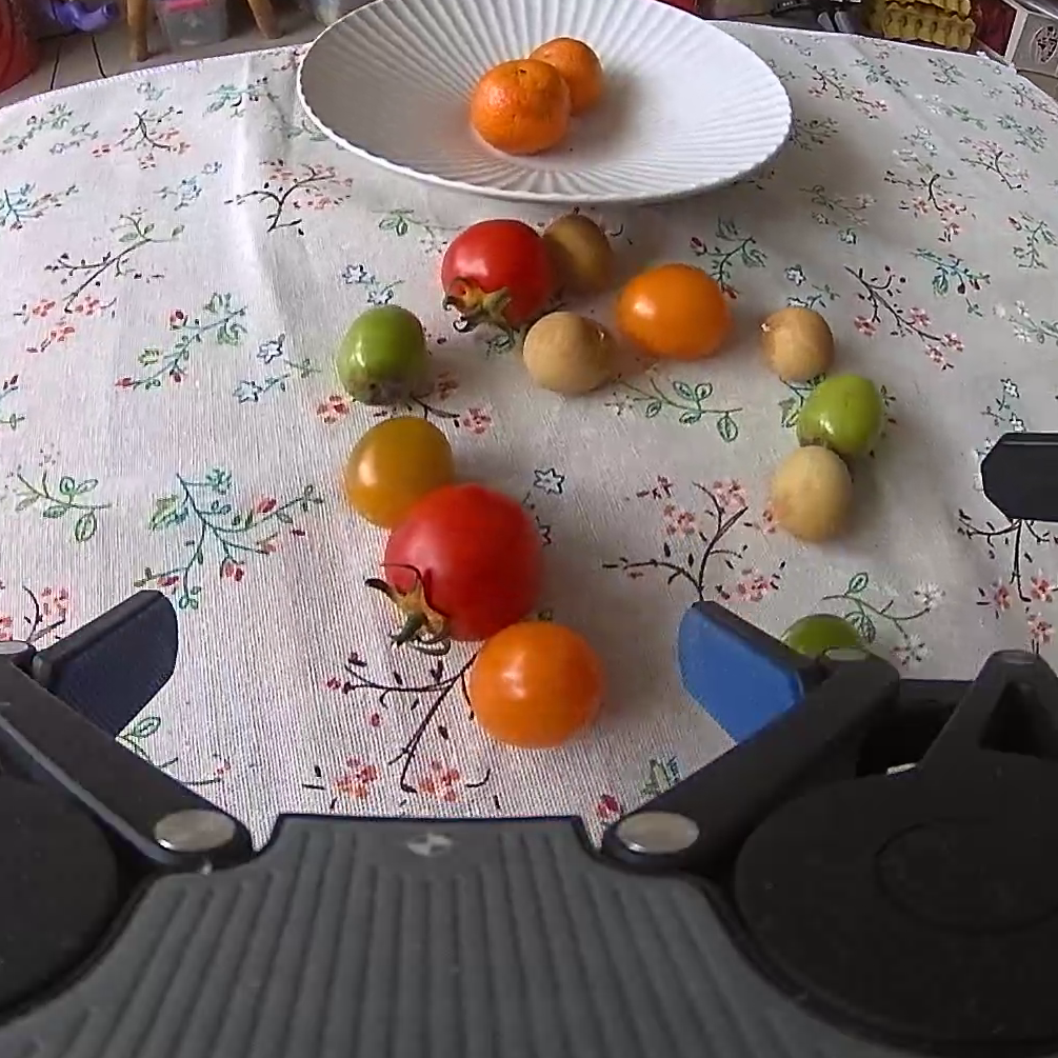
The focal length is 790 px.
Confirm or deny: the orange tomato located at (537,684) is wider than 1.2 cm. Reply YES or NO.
YES
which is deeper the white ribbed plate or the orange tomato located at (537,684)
white ribbed plate
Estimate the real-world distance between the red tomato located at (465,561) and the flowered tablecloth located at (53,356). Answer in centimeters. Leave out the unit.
17.7
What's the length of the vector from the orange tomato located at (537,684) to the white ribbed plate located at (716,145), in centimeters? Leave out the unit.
23.2
